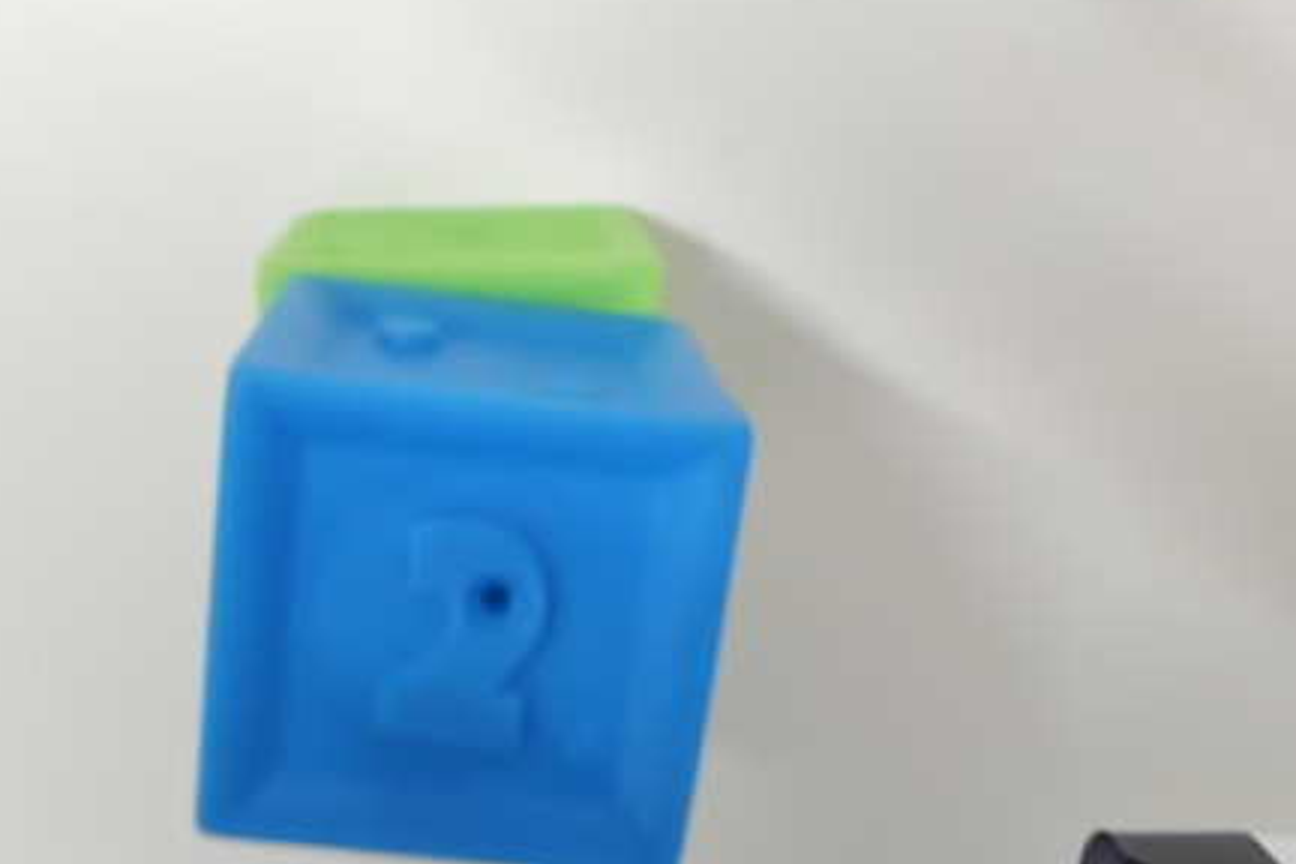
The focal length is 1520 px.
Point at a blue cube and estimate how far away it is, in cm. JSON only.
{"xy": [484, 490], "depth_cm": 15.7}
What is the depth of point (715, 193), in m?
0.248
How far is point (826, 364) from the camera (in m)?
0.256
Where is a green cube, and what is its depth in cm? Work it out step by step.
Pixel: (583, 256)
Edges: (265, 255), (658, 261)
Apparent size = sqrt((658 - 265)^2 + (261 - 255)^2) = 393 px
Physical size: about 5.4 cm
Depth = focal length * physical size / apparent size = 1520 * 5.4 / 393 = 20.9 cm
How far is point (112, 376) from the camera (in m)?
0.255
